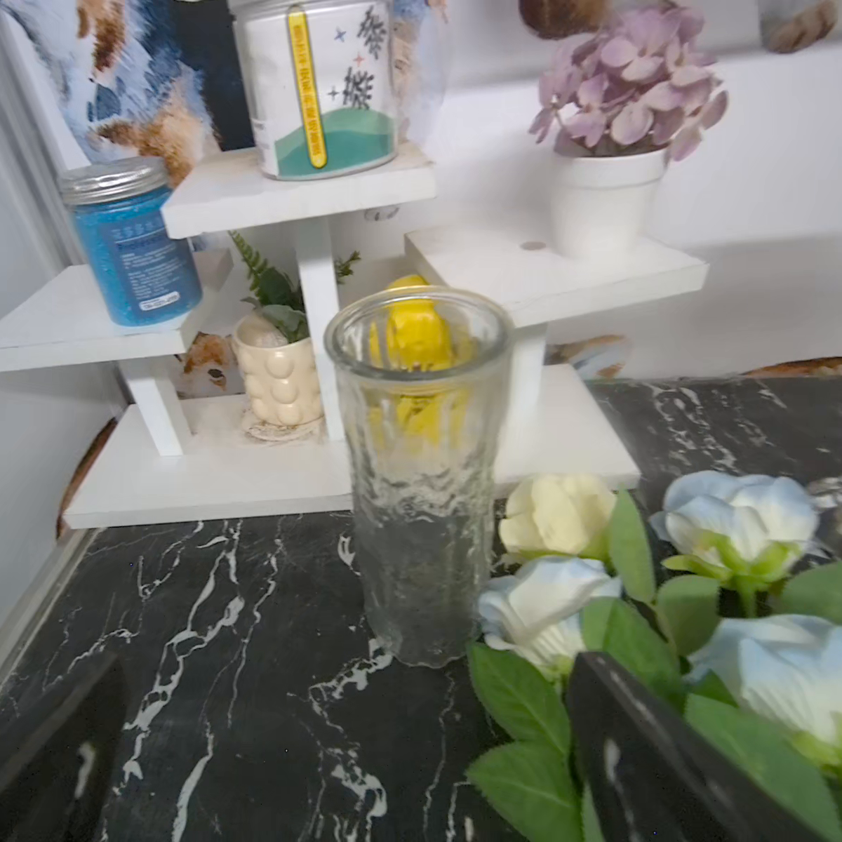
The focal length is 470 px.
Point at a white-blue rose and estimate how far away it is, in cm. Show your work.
Pixel: (532, 603)
Endpoints: (513, 650), (575, 558)
Apparent span = sqrt((575 - 513)**2 + (650 - 558)**2) = 111 px
Real span ~ 5.7 cm
Depth = focal length * real span / apparent span = 470 * 5.7 / 111 = 24.1 cm
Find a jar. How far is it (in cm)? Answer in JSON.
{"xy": [116, 194], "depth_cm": 26.7}
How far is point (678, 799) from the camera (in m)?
0.072
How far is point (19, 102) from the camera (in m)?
0.401
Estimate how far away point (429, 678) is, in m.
0.279
